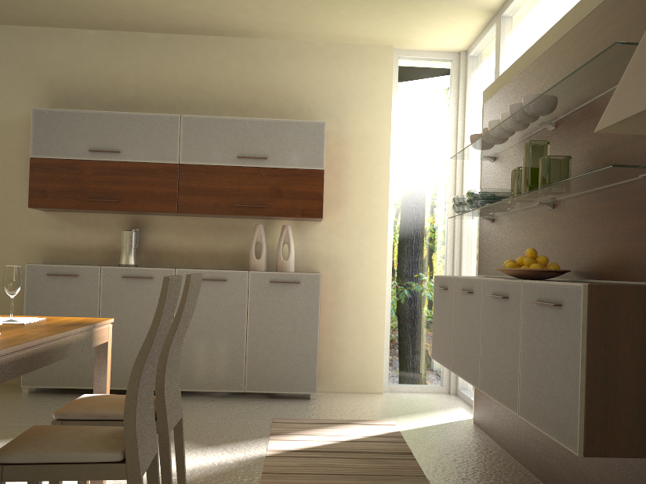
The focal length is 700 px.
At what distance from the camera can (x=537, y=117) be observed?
340cm

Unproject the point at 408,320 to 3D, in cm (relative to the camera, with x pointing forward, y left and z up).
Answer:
(605, -75, -69)

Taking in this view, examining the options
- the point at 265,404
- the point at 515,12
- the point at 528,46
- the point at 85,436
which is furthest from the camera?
the point at 265,404

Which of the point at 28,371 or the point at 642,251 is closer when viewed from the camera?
the point at 28,371

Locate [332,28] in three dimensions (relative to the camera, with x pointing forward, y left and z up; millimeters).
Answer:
(5653, -80, 1723)

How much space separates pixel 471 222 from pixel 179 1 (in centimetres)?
286

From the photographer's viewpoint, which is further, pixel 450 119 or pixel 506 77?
pixel 450 119

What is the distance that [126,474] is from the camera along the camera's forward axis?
213 centimetres

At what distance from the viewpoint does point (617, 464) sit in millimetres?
2691

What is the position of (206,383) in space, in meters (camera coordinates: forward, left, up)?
(5.51, 0.92, -1.12)

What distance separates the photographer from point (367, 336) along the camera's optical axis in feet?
19.4

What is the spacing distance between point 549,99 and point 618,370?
4.33ft

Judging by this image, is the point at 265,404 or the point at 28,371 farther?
the point at 265,404

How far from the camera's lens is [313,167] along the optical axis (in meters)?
5.60

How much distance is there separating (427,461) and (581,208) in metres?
1.65

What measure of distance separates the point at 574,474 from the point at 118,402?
6.63ft

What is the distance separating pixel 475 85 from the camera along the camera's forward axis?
19.1 feet

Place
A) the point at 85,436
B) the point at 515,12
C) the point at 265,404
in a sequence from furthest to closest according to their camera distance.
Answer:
the point at 265,404 > the point at 515,12 > the point at 85,436

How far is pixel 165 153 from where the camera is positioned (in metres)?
5.56

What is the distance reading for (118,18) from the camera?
5.62 metres

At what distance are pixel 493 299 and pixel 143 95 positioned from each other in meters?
3.82

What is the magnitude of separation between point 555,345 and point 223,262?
150 inches

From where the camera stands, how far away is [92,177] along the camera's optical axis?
18.2ft
